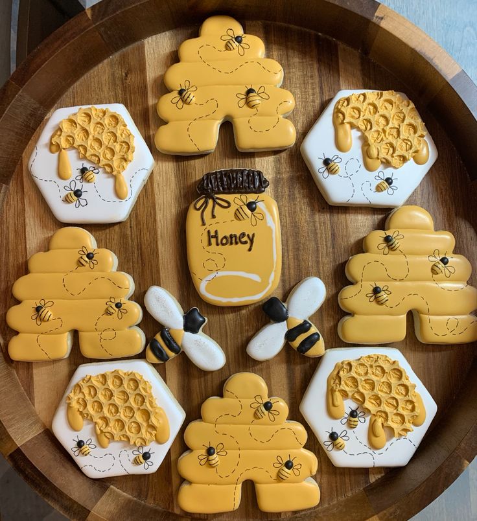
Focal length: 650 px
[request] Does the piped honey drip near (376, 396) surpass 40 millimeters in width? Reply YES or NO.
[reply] YES.
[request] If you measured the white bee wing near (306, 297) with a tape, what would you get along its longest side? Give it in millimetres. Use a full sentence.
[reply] The true length of the white bee wing near (306, 297), not its pixel size, is 32 millimeters.
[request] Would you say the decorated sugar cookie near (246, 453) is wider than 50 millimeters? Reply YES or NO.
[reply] YES.
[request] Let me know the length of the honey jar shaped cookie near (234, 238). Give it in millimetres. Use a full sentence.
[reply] Physically, the honey jar shaped cookie near (234, 238) is about 90 millimeters in length.
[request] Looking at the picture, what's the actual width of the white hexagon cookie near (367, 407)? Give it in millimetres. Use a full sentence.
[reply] The real width of the white hexagon cookie near (367, 407) is roughly 86 millimeters.
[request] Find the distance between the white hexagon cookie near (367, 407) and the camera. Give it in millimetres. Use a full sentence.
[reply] The z-distance from the camera to the white hexagon cookie near (367, 407) is 431 millimeters.
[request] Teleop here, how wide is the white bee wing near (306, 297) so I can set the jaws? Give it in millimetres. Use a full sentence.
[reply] The white bee wing near (306, 297) has a width of 21 millimeters.
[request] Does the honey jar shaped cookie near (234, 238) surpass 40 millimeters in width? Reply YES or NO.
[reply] YES.
